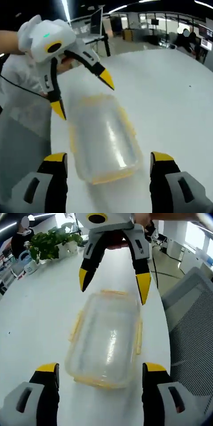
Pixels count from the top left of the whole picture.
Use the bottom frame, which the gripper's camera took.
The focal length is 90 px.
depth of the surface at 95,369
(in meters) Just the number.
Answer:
0.183
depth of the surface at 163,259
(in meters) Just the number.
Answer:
2.020
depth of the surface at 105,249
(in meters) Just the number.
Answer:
0.509
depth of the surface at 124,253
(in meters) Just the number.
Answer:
0.458
